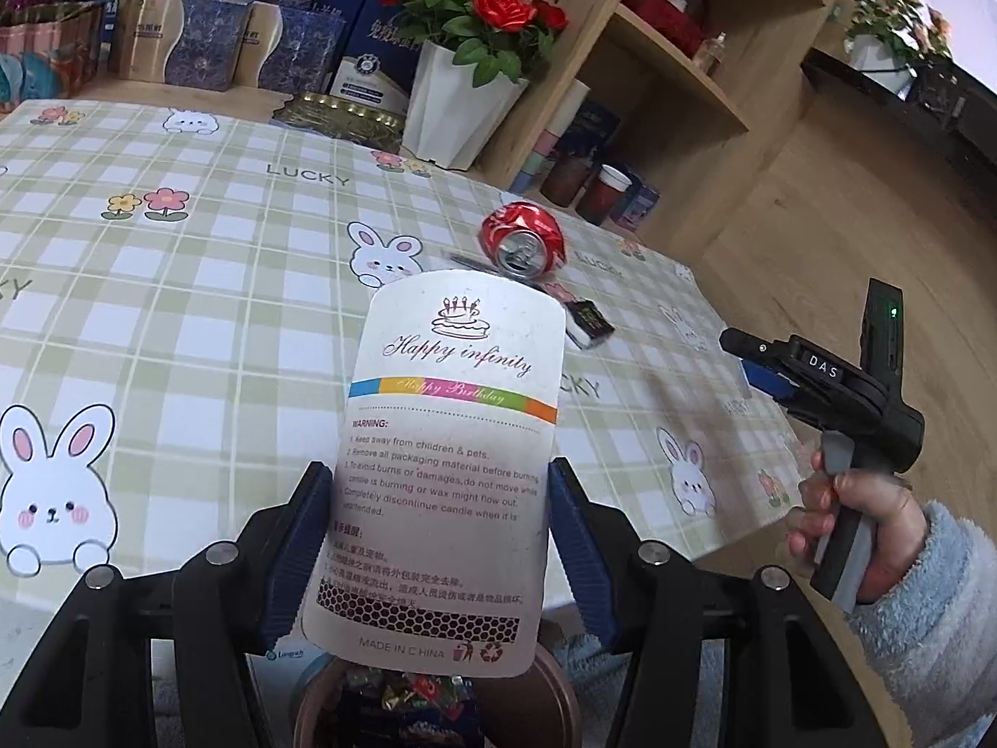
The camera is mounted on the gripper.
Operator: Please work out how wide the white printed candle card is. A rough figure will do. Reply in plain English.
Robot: roughly 59 mm
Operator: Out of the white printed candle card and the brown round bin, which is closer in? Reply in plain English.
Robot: Going with the white printed candle card.
